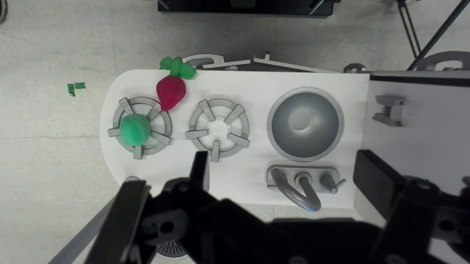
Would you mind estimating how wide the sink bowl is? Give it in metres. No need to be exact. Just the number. 0.16
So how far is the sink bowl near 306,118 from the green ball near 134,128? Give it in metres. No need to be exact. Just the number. 0.36
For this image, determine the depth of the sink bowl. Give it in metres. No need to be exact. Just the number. 0.59
